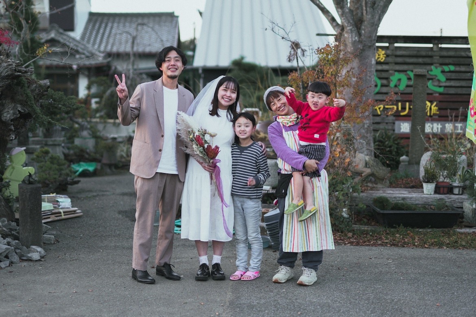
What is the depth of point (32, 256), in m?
5.086
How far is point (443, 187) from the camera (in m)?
7.250
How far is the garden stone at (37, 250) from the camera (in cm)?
525.0
